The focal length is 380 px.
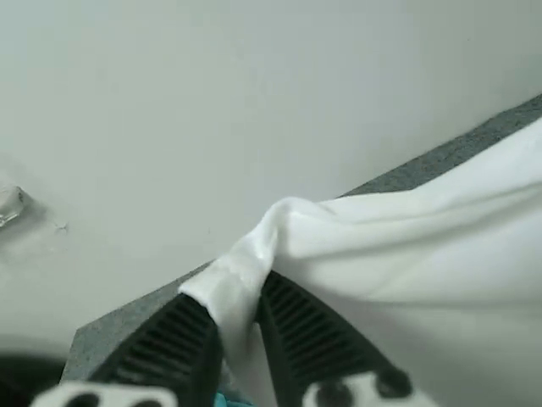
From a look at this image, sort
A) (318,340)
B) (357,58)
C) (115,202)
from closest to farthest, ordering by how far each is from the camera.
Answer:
(318,340)
(357,58)
(115,202)

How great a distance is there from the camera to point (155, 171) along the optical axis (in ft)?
1.811

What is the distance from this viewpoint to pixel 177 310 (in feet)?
0.334

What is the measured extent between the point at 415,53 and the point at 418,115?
0.300ft

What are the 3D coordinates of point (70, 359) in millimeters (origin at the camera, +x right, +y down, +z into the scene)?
(-341, 266, 658)

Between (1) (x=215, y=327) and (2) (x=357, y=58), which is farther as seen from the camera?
(2) (x=357, y=58)

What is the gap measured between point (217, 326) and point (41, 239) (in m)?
0.587

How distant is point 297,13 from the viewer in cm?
45.7

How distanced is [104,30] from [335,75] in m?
0.289

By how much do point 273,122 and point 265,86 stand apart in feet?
0.176

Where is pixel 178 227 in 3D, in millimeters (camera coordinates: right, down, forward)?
(-146, 37, 610)

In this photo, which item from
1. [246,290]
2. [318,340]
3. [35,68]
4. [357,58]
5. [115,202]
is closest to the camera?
[318,340]

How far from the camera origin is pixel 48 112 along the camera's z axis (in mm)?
488

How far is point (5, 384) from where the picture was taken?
25.61 inches

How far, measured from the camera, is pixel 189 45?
46.0 centimetres

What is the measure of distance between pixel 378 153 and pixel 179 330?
544mm

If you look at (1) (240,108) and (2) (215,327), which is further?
(1) (240,108)

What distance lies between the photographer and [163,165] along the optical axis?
548mm

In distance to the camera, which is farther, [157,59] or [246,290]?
[157,59]

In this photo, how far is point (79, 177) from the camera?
0.540 m

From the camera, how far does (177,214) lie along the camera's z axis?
23.51 inches

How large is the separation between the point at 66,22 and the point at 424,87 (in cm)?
46.2

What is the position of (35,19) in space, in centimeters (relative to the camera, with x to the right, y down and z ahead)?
(-25.4, -20.1, 41.5)
